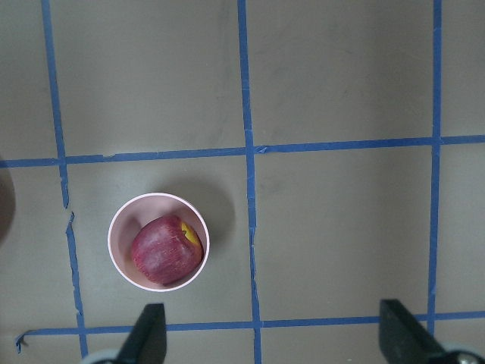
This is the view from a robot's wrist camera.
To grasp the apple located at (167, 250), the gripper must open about 7.6 centimetres.
